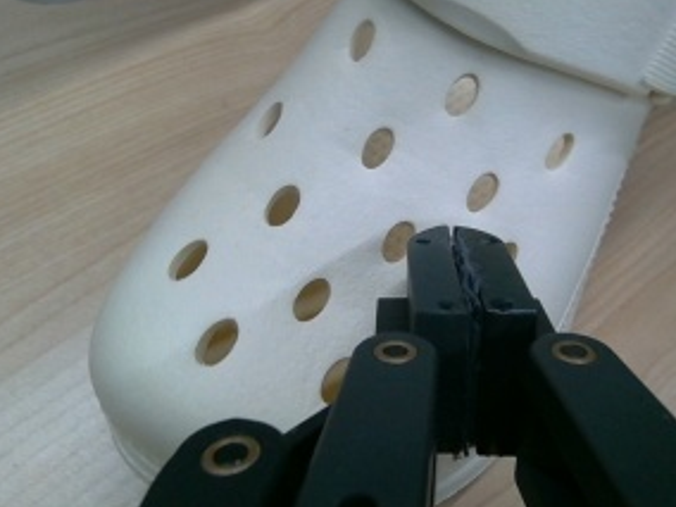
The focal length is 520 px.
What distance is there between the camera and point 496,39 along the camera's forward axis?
12.5 cm

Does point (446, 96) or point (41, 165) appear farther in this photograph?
point (41, 165)

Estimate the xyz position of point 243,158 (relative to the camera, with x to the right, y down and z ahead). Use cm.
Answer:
(-2.6, -2.6, 14.9)

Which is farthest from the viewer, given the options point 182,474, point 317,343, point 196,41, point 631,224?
point 196,41

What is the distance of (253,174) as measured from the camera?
0.14 metres

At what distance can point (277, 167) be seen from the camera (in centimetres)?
14.2

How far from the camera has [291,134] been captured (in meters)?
0.14

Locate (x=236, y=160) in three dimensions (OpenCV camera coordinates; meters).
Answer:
(-0.028, -0.026, 0.150)

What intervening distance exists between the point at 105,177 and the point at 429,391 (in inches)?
6.12

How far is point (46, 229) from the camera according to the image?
178 mm

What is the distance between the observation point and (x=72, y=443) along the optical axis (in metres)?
0.15

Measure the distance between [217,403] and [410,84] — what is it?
0.301ft

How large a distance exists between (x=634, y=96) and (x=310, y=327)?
0.10 m

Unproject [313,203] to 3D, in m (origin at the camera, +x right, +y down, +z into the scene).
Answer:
(-0.006, -0.013, 0.135)

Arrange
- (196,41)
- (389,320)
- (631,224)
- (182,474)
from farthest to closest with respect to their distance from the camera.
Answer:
1. (196,41)
2. (631,224)
3. (389,320)
4. (182,474)

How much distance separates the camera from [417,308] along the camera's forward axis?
0.08 m

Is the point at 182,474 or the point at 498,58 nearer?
the point at 182,474

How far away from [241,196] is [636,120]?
112mm

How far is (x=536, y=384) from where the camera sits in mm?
70

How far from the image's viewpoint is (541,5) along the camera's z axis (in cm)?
11.7

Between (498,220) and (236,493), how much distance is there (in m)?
0.10

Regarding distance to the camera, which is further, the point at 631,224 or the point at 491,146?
the point at 631,224
